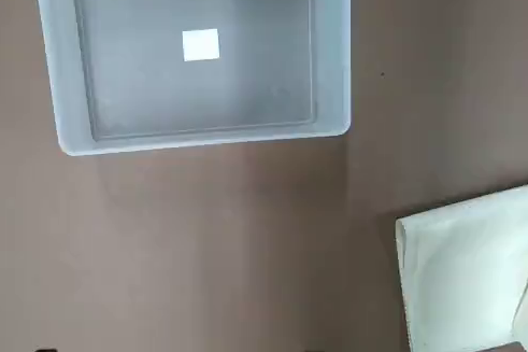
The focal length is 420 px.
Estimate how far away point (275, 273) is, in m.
0.599
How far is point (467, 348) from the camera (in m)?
0.615
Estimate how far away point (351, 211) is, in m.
0.581
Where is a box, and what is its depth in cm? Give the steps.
Position in the image: (66, 87)
Edge pixels: (46, 57), (349, 54)
Apparent span = sqrt((349 - 46)**2 + (57 - 54)**2) = 303 px
Physical span ~ 32.8 cm
Distance from the camera = focal length * physical span / apparent span = 420 * 32.8 / 303 = 45.5 cm
